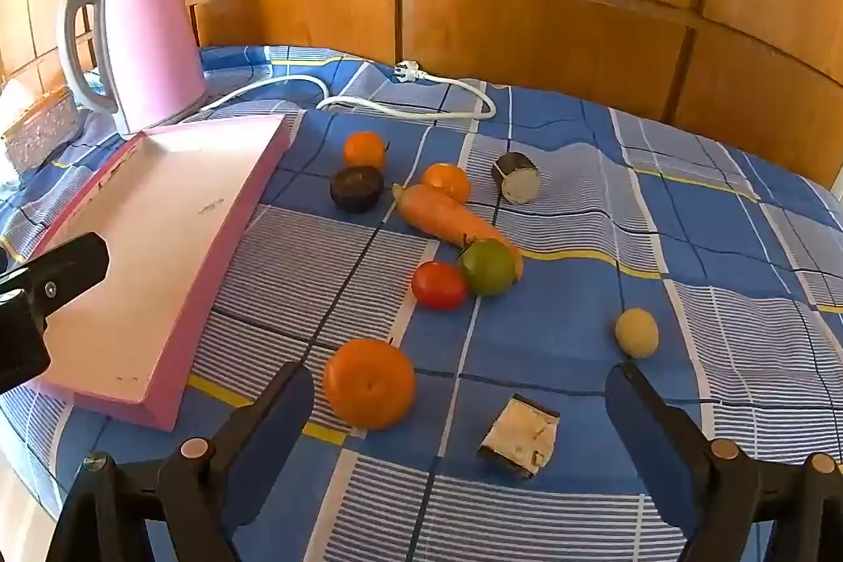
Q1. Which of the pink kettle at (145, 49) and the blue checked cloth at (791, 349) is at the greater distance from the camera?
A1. The pink kettle.

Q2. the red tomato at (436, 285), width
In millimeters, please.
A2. 31 mm.

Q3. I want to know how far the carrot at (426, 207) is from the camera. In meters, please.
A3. 0.260 m.

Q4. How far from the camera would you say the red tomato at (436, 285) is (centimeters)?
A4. 21.4 cm.

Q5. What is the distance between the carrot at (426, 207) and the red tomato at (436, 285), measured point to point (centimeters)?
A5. 6.7 cm.

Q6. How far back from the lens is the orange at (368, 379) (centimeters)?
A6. 15.3 cm.

